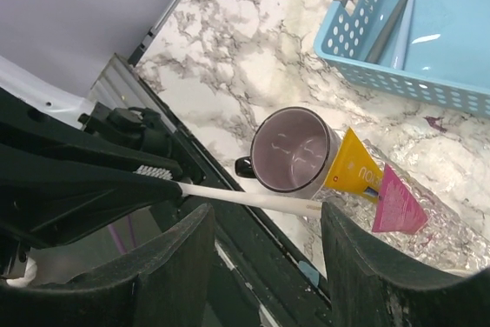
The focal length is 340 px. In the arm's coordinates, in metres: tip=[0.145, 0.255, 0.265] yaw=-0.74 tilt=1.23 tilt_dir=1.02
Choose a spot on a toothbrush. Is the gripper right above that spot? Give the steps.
Toothbrush: pixel (400, 49)
Going straight down, the gripper lands at: (389, 248)
Offset right in the image ≈ 0.040 m
Offset up in the image ≈ 0.221 m
Image right, in the arm's axes = (cos(yaw), sin(yaw)) = (cos(-0.74), sin(-0.74)) = (0.738, -0.674)
Image up, in the arm's axes = (-sin(yaw), cos(yaw)) = (0.674, 0.738)
Move = offset right · image right + offset up · image up = 0.040 · (0.738, -0.674) + 0.221 · (0.674, 0.738) = (0.178, 0.136) m
Target = tip + move = (0.145, 0.255) + (0.178, 0.136) = (0.323, 0.391) m
Distance to move = √(0.178² + 0.136²) = 0.224 m
Lined up (within 0.02 m)? 0.224 ≥ 0.02, so no
